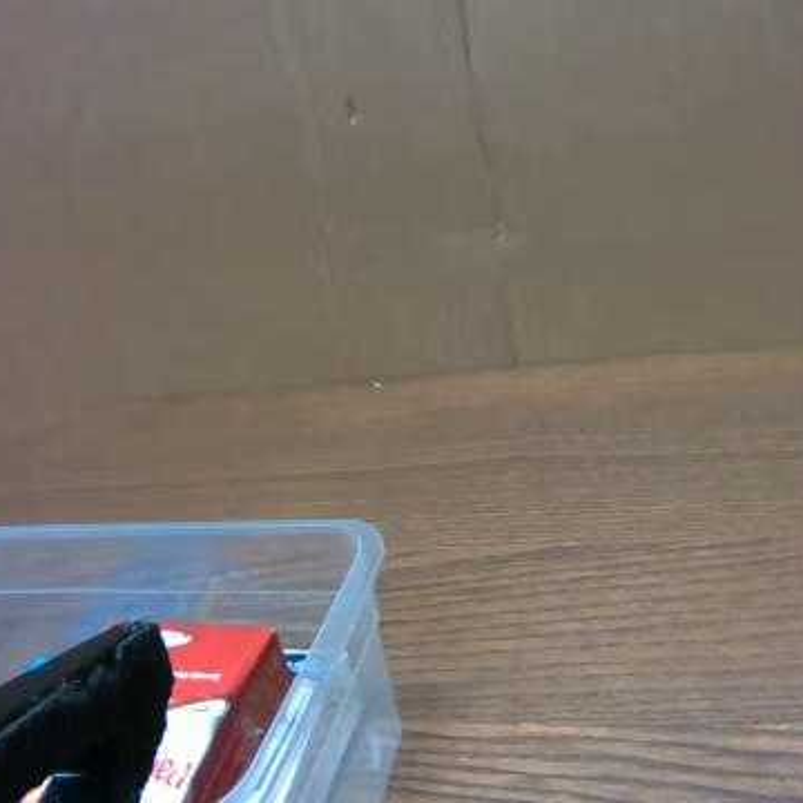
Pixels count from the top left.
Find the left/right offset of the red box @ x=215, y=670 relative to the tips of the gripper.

3.9 inches left.

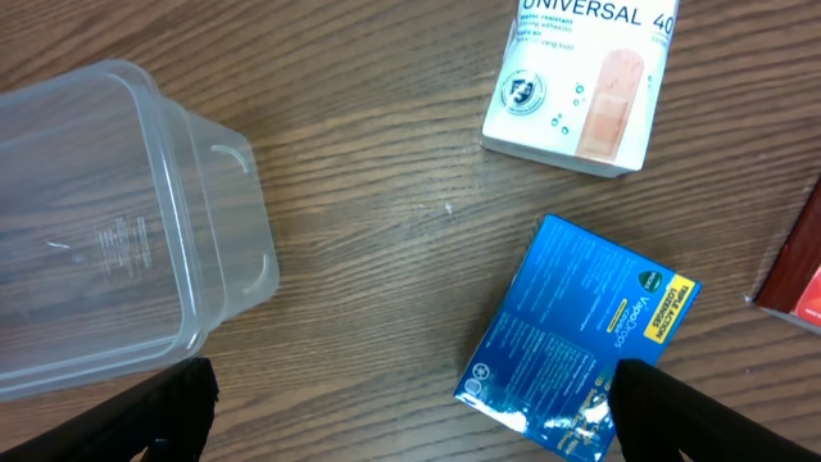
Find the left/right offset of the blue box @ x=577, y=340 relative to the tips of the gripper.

3.4 inches right.

